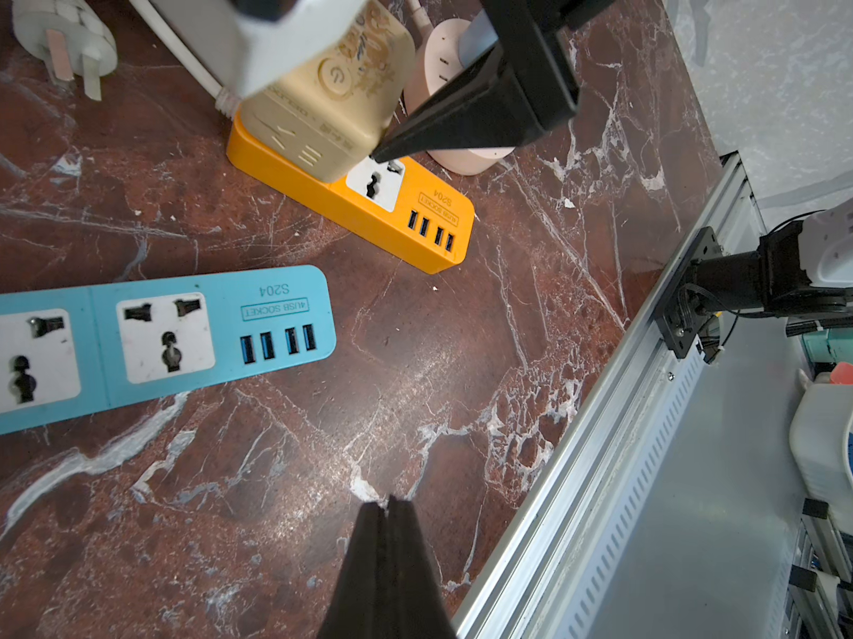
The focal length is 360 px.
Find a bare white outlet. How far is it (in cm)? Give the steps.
Pixel: (11, 353)
Edge pixels: (5, 315), (21, 408)
Size in pixels = √((21 − 5)² + (408 − 315)²) = 94 px
Real size ≈ 3.3 cm
Depth = focal length × real size ÷ size in pixels = 360 × 3.3 ÷ 94 = 12.6 cm
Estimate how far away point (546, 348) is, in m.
0.33
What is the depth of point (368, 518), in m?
0.09
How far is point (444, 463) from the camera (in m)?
0.26
